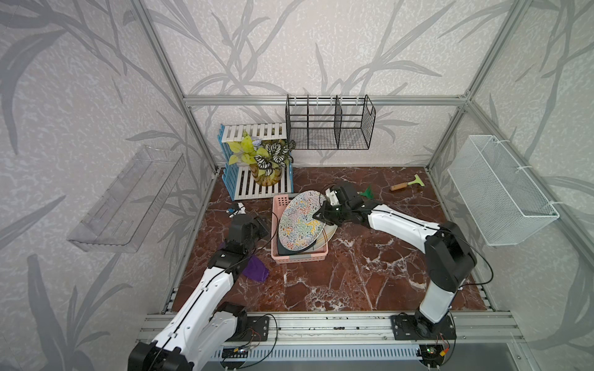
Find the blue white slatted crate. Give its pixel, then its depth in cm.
(238, 183), 113.8 cm
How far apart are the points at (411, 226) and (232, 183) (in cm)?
84.1
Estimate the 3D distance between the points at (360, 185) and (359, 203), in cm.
45.9
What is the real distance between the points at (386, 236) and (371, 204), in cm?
37.3
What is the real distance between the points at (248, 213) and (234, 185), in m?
0.177
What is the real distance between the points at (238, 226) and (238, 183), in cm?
58.6
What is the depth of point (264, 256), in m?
0.917
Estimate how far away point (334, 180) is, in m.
1.179
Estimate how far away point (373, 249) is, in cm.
93.6
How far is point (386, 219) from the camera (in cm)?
59.6
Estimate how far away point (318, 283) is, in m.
0.850
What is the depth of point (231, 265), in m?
0.555
